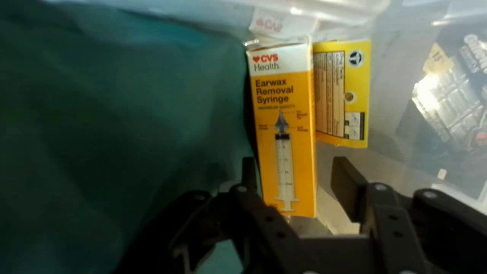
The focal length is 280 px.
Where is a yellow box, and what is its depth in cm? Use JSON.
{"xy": [279, 63], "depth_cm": 19.4}
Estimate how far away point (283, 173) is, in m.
0.220
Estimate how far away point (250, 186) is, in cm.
12.9
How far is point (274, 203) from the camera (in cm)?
23.1
